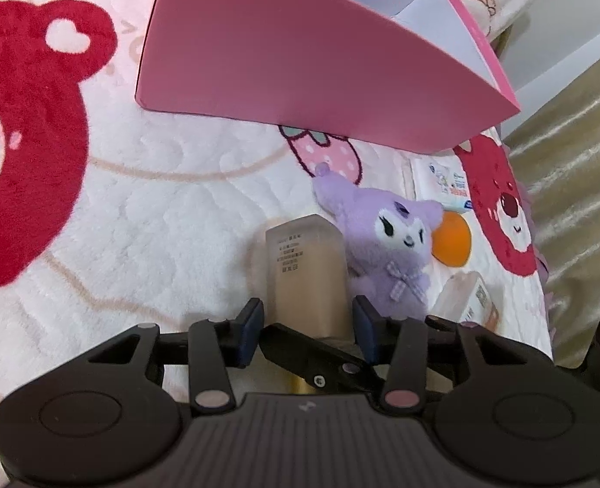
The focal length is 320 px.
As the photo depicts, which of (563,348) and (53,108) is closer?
(53,108)

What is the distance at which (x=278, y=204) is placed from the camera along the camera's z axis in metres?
0.196

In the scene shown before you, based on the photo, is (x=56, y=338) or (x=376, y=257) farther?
(x=376, y=257)

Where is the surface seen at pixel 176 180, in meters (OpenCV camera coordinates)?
(-0.068, -0.034, 0.166)

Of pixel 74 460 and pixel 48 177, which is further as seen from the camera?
pixel 48 177

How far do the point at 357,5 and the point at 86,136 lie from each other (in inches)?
6.00

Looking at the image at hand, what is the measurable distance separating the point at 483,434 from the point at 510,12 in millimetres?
541

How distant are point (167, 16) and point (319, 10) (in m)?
0.065

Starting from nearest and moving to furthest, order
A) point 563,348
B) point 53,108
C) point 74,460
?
point 74,460 → point 53,108 → point 563,348

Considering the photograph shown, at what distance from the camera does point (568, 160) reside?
0.553 metres

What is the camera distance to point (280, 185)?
20.1 centimetres

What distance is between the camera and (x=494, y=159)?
0.385 m

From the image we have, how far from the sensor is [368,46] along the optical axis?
0.141m

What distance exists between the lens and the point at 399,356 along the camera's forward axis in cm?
7.8

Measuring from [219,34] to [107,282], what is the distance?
0.125 m

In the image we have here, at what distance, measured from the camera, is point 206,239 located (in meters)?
0.166

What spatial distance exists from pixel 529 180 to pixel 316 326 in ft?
2.538

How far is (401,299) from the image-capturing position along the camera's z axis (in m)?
0.184

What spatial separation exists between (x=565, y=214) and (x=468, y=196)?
0.538m

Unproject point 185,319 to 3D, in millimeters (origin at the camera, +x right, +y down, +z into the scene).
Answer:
(-56, 37, 148)

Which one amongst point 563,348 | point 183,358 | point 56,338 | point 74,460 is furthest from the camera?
point 563,348

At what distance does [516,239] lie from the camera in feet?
1.170

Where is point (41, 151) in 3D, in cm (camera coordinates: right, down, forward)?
(-13.7, -4.7, 12.6)
